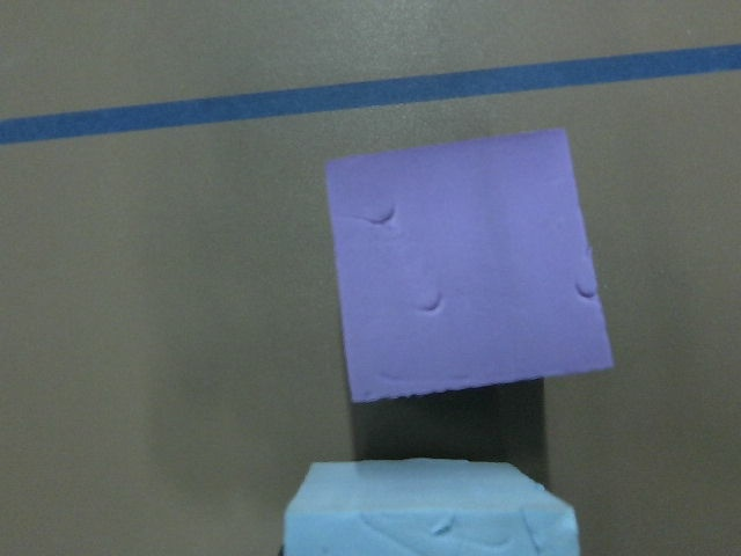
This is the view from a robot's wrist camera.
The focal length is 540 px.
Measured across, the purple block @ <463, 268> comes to 0.060 m.
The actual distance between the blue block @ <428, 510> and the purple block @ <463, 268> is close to 0.055 m.
